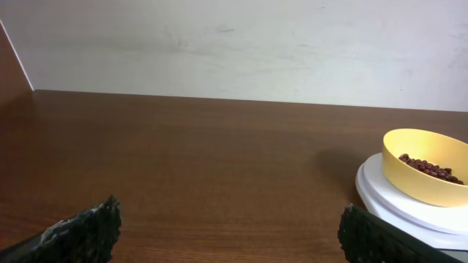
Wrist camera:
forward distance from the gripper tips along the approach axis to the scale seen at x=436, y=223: 0.12m
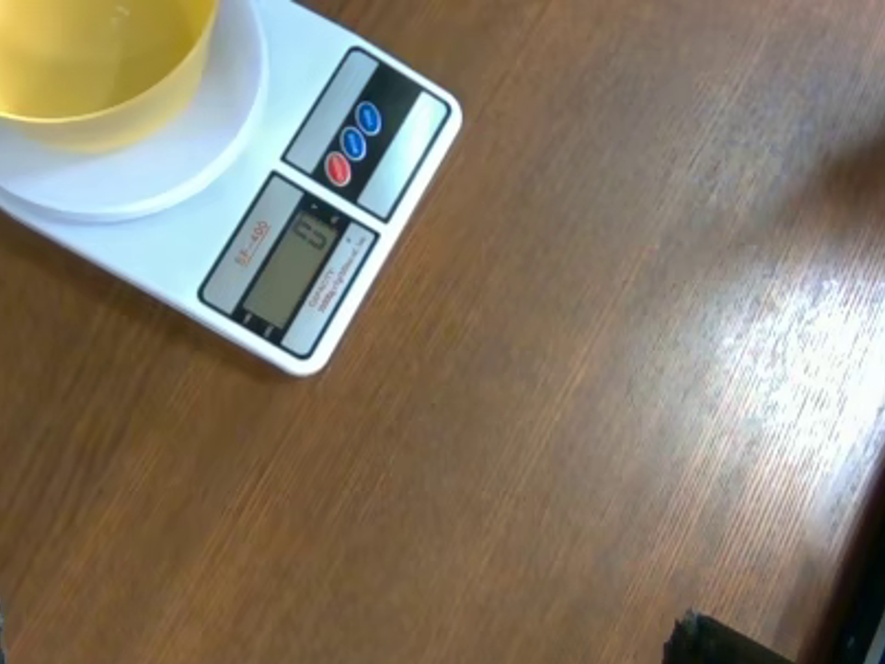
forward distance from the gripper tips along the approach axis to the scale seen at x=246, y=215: 0.24m
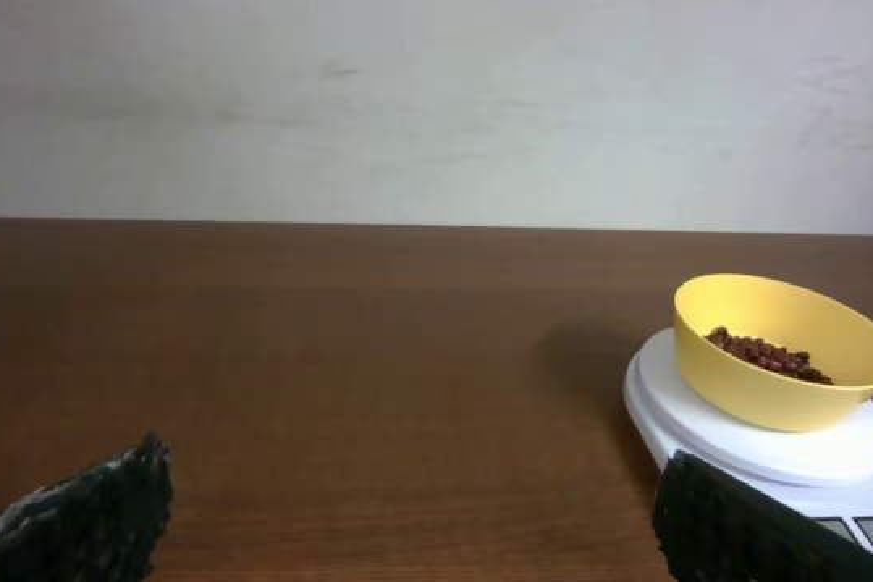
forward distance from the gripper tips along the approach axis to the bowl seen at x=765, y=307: 0.25m
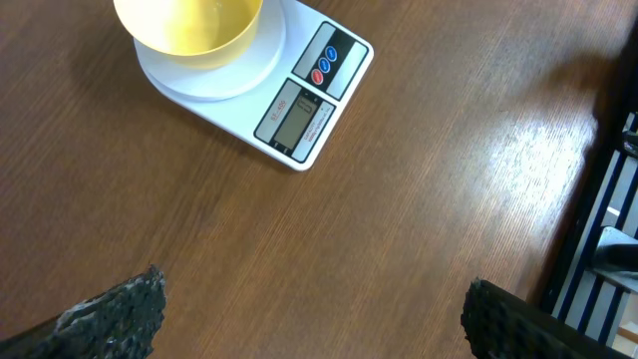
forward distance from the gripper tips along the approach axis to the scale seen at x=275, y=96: 0.24m
